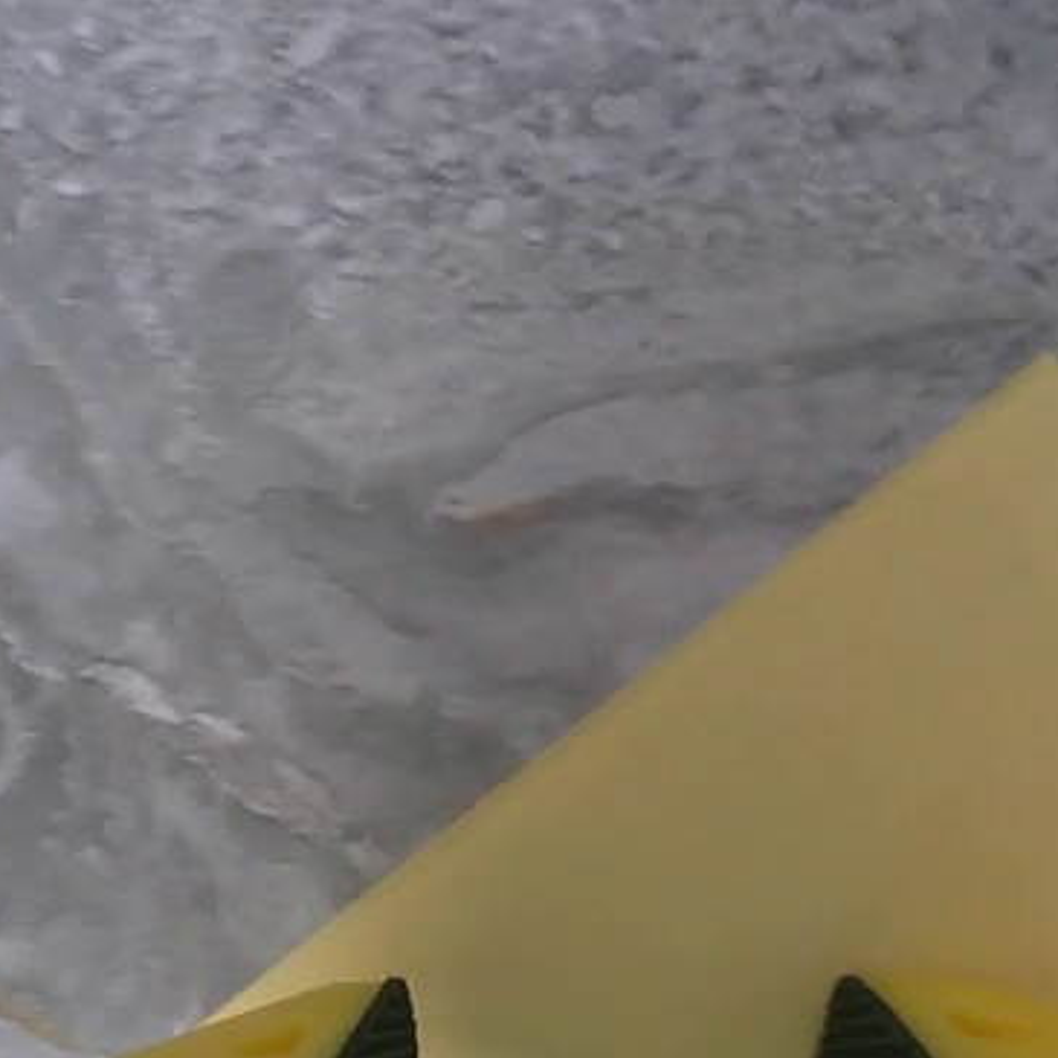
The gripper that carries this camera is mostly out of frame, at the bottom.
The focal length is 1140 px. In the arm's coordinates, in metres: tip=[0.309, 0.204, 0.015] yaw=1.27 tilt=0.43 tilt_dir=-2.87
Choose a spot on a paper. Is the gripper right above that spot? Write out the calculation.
Paper: at (963, 775)
Where the gripper would land: (640, 1009)
Offset right in the image ~ 0.026 m
Offset up in the image ~ 0.021 m
Image right, in the arm's axes = (cos(yaw), sin(yaw)) = (cos(1.27), sin(1.27)) = (0.296, 0.955)
Image up, in the arm's axes = (-sin(yaw), cos(yaw)) = (-0.955, 0.296)
Move = offset right * image right + offset up * image up = 0.026 * (0.296, 0.955) + 0.021 * (-0.955, 0.296) = (-0.012, 0.031) m
Goal = tip + move = (0.309, 0.204) + (-0.012, 0.031) = (0.297, 0.235) m
Length of the move = sqrt((-0.012)**2 + 0.031**2) = 0.033 m
Lined up (within 0.02 m)? 0.033 >= 0.02, so no
